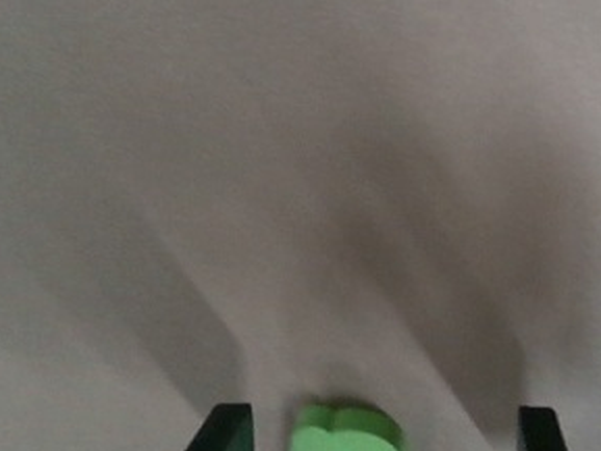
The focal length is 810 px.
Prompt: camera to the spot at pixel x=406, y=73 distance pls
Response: I'd say 14.6 centimetres.

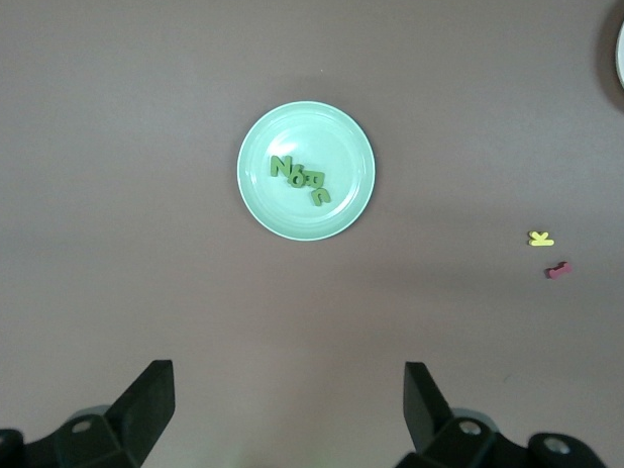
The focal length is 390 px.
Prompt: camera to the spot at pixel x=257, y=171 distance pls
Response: I'd say 58.3 centimetres.

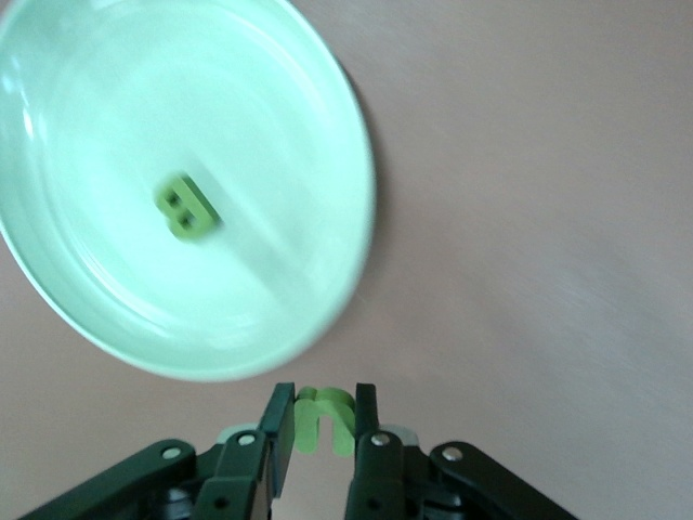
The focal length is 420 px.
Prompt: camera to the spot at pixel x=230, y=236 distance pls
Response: I'd say 22.0 centimetres.

